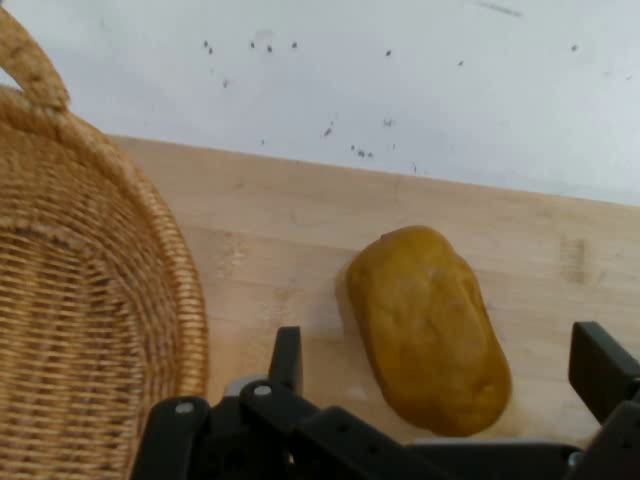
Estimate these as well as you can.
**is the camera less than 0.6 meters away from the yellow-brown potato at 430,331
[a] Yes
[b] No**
a

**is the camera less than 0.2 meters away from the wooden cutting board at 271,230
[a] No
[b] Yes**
a

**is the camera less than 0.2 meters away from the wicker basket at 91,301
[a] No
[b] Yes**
a

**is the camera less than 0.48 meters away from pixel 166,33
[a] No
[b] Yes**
b

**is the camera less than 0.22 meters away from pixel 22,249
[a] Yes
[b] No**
b

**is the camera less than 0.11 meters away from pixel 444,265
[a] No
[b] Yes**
a

